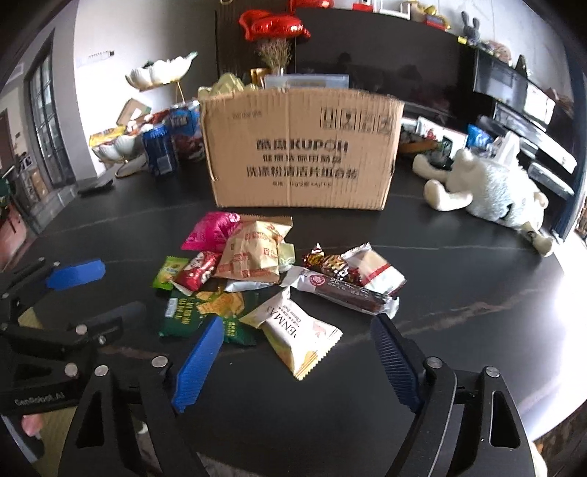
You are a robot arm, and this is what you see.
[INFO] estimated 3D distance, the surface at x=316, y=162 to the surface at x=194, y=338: 226 mm
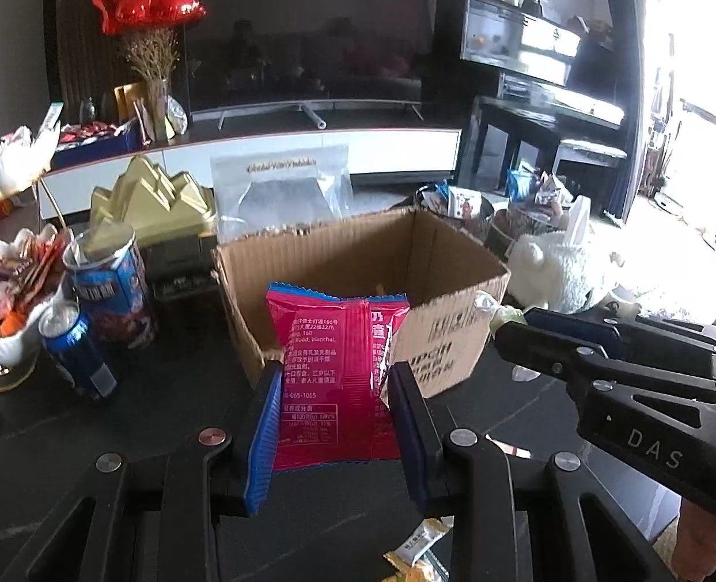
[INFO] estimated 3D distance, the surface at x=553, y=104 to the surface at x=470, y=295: 1732 mm
